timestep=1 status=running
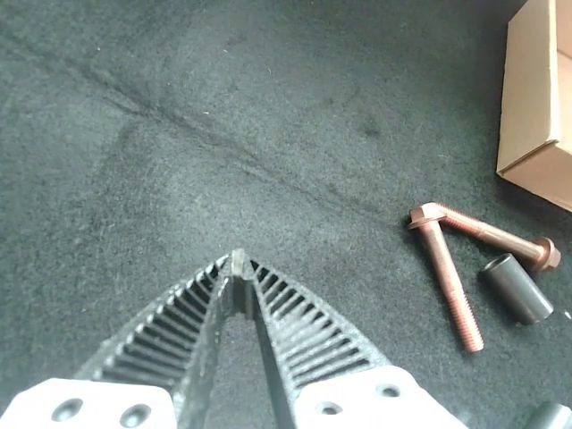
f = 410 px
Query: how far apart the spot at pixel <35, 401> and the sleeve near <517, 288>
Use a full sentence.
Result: Between the spot at pixel <35, 401> and the sleeve near <517, 288>, the distance is 8 in.
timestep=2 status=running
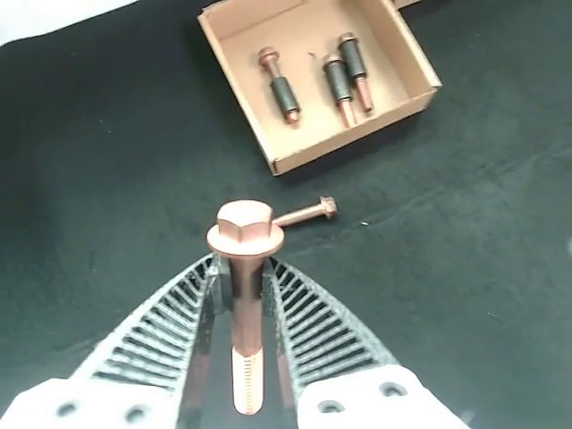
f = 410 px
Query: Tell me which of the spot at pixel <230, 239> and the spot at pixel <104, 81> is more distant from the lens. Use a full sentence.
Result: In this photo, of the spot at pixel <230, 239> and the spot at pixel <104, 81>, the more distant one is the spot at pixel <104, 81>.
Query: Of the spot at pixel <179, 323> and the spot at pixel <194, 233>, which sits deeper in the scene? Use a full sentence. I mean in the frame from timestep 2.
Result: Depth comparison of the spot at pixel <179, 323> and the spot at pixel <194, 233>: the farther is the spot at pixel <194, 233>.
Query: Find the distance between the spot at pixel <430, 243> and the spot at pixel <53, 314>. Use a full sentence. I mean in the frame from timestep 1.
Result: The spot at pixel <430, 243> and the spot at pixel <53, 314> sit about 7 in from each other.
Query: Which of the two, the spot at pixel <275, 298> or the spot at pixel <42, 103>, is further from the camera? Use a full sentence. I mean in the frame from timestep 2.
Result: In terms of distance to the camera, between the spot at pixel <275, 298> and the spot at pixel <42, 103> the larger belongs to the spot at pixel <42, 103>.
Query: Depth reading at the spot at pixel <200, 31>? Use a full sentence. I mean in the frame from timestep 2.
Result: Measured from the camera, the spot at pixel <200, 31> is 16 in away.
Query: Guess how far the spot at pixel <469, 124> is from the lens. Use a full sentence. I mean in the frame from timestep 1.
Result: The spot at pixel <469, 124> is at a depth of 10 in.
